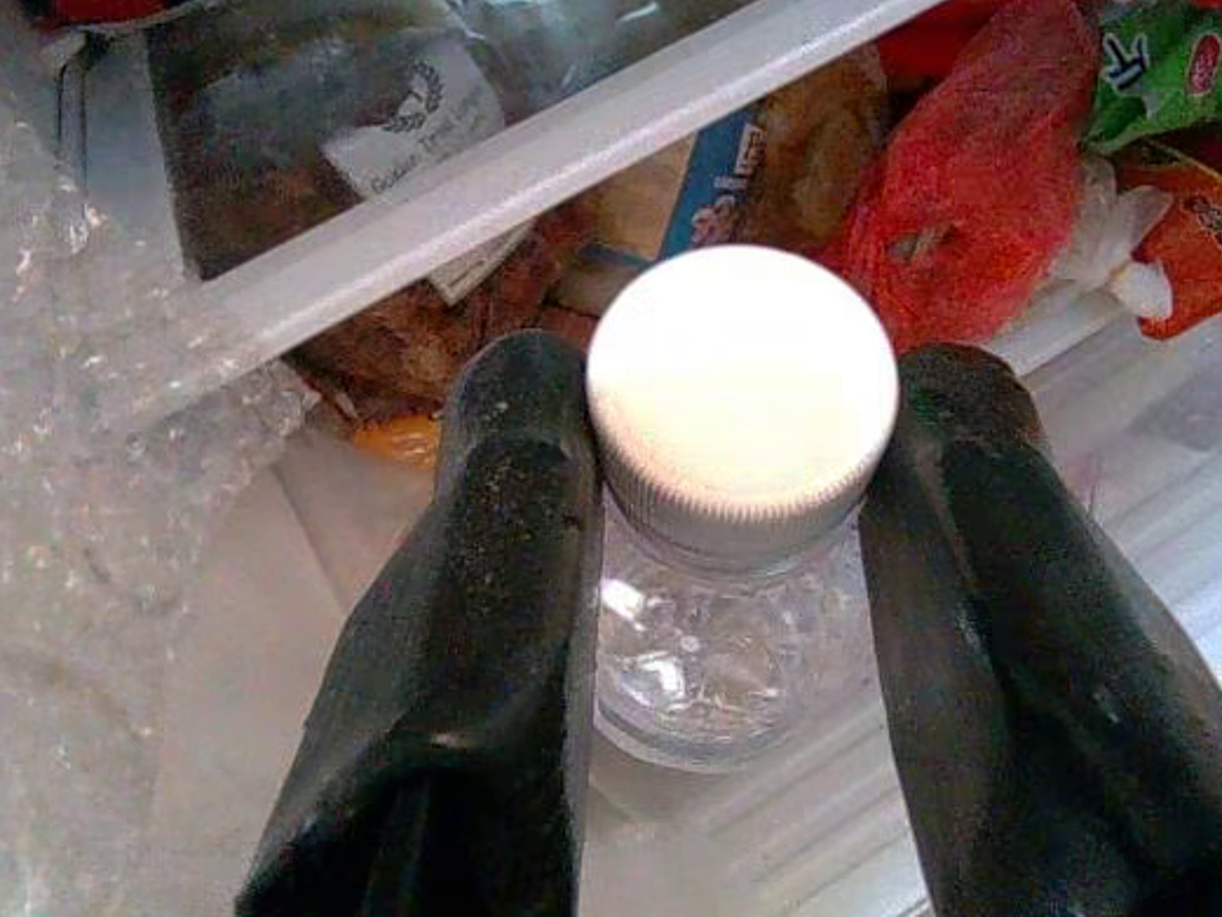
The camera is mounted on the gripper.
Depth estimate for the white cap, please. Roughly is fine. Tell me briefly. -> Roughly 9 cm.
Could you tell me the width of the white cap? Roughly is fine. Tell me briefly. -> Somewhere near 3 cm.
